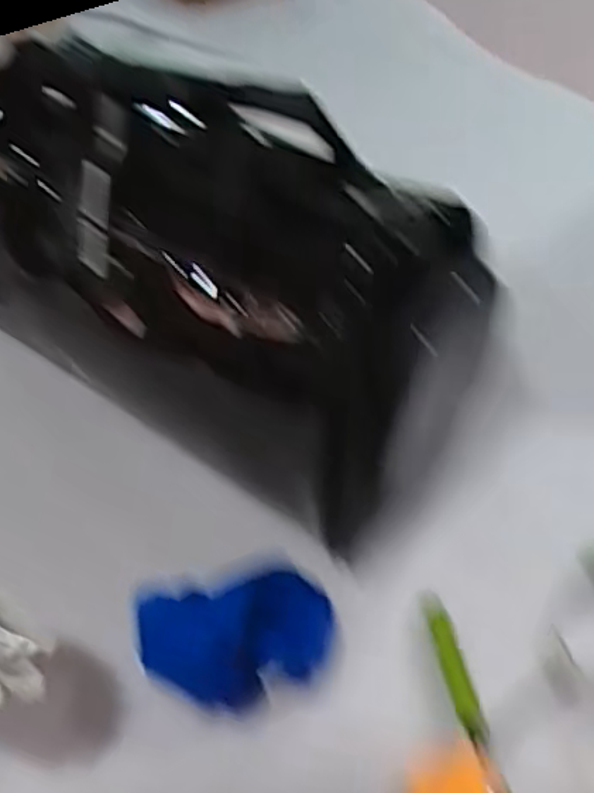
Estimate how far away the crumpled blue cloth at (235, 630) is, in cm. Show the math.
Edges: (136, 633), (335, 633)
Physical size ≈ 14.7 cm
Size in the image = 335 - 136 = 199 px
Focal length ≈ 850 px
Distance = focal length * physical size / size in the image = 850 * 14.7 / 199 = 62.8 cm
